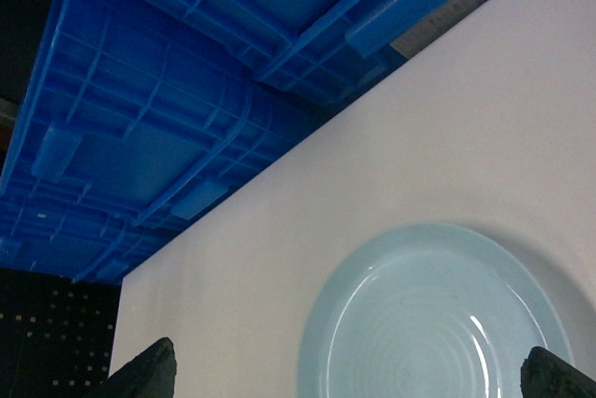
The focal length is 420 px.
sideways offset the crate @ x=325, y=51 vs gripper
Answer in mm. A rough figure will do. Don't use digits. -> left by two millimetres
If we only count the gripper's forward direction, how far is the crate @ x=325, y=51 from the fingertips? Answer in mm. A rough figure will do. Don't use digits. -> three hundred fifteen millimetres
